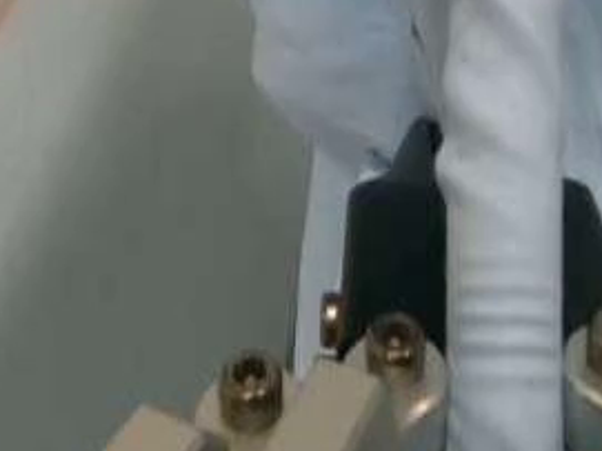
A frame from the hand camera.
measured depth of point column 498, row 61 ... 10.2 cm
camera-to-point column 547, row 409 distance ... 9.6 cm
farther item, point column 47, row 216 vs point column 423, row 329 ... point column 47, row 216
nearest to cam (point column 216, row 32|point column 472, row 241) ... point column 472, row 241
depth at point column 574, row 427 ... 9.7 cm
